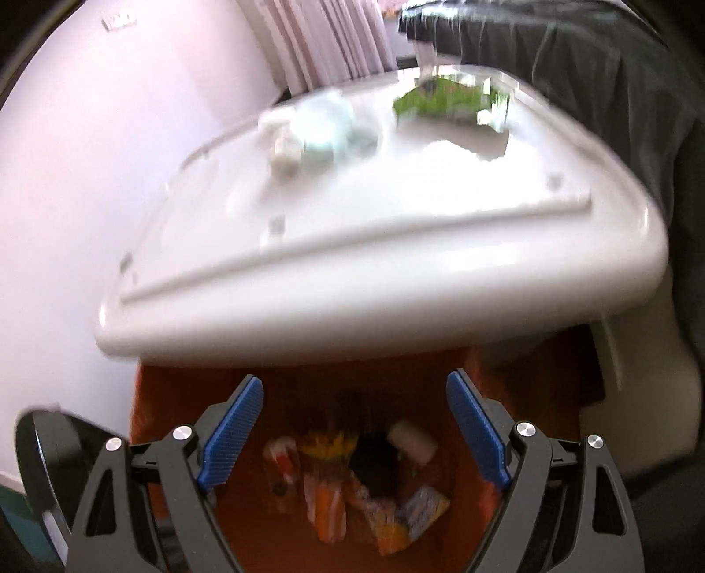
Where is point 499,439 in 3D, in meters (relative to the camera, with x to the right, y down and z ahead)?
(0.043, 0.041, 0.066)

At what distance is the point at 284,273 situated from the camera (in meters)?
0.171

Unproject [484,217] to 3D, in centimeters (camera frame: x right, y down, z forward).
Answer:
(7.9, -5.4, 14.7)

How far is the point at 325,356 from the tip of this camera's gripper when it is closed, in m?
0.029

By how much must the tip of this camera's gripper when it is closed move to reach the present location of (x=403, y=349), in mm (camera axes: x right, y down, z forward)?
(24, -13, 12)

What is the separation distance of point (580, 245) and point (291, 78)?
211.8 centimetres

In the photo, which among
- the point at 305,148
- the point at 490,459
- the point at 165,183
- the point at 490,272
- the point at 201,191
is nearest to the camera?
the point at 490,459

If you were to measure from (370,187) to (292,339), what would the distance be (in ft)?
0.414

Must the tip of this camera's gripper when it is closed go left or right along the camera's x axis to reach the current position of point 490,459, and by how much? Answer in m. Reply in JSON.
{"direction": "right", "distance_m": 0.040}

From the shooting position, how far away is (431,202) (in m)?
0.166

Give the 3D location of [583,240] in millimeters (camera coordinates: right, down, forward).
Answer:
(140, -40, 119)

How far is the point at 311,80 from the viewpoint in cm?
141.0

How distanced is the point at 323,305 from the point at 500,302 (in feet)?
0.295

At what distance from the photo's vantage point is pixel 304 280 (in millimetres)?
160

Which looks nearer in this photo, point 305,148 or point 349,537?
point 305,148

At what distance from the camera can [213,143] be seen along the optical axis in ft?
1.316

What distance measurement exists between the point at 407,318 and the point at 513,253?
2.74 inches

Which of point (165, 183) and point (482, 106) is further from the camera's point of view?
point (165, 183)

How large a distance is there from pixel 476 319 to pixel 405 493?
34.7cm

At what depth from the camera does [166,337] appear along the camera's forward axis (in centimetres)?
17.5

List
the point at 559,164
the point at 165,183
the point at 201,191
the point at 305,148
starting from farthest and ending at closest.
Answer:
the point at 165,183, the point at 201,191, the point at 305,148, the point at 559,164

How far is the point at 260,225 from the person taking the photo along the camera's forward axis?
20.8 centimetres

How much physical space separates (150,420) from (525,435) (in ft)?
1.167

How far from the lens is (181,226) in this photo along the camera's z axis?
0.879 ft

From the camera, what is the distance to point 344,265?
159 mm

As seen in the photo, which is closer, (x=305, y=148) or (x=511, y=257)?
(x=511, y=257)

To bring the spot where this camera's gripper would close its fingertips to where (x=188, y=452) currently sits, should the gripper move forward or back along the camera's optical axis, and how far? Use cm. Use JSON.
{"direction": "back", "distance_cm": 6.9}
